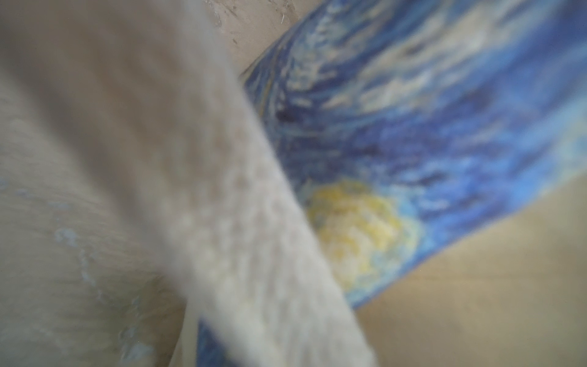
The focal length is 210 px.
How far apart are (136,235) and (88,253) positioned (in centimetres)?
1.8

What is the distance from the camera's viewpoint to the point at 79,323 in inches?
3.38

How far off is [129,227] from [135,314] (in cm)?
3.8

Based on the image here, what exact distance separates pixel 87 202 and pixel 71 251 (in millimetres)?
20

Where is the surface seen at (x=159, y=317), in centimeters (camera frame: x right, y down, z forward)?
(-6.4, 6.4, 10.2)

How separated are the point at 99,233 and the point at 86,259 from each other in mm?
11

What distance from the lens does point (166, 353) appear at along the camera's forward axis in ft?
0.330

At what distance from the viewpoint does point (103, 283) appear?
92 mm

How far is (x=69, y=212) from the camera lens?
0.294 ft

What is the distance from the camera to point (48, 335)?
0.080m

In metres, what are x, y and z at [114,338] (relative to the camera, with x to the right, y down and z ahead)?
(-0.077, 0.066, 0.091)

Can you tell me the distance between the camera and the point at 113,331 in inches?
3.60

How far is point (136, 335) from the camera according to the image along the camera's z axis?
9.5 centimetres

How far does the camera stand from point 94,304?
8.9 cm

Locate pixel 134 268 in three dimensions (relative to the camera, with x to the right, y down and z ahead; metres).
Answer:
(-0.074, 0.040, 0.099)

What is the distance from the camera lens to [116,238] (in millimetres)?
97
